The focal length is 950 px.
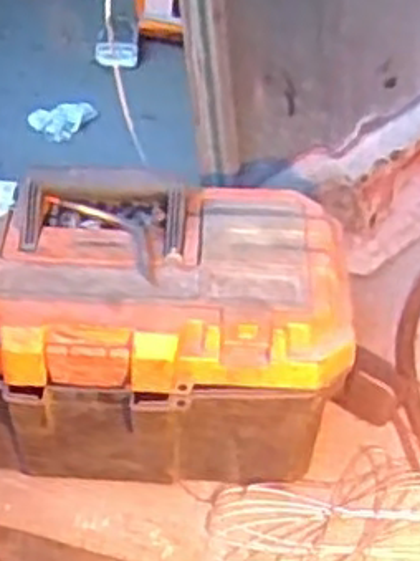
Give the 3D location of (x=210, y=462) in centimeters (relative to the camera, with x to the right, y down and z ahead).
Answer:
(0.0, 15.2, 79.4)

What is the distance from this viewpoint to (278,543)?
79.1 centimetres

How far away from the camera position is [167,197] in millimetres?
779

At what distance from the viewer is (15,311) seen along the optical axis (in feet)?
2.304

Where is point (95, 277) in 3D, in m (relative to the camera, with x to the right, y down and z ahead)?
(-0.089, -0.002, 0.732)

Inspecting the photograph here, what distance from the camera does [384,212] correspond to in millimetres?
1052

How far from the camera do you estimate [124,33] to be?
1.395 meters

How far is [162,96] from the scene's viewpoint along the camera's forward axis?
4.429 feet

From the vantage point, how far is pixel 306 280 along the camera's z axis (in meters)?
0.737

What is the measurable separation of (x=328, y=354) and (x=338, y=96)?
34.9cm

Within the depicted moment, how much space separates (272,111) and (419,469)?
353 millimetres

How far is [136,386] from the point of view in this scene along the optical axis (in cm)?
70.8

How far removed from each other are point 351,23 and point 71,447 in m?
0.498

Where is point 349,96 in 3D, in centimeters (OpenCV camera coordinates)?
(13.7, -18.2, 98.2)

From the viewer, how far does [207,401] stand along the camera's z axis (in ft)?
2.360
